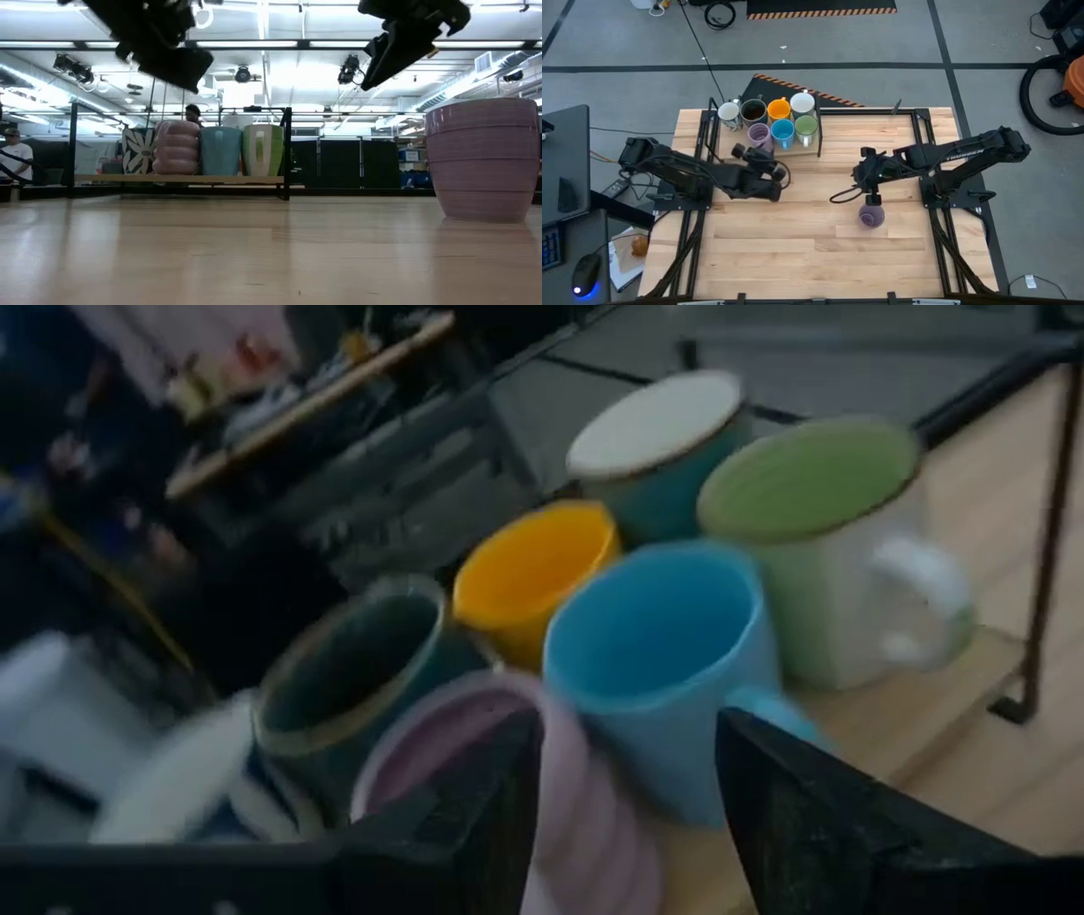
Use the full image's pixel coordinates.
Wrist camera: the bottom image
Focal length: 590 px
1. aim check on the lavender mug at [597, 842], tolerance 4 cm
nope
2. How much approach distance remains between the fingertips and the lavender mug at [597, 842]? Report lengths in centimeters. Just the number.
6
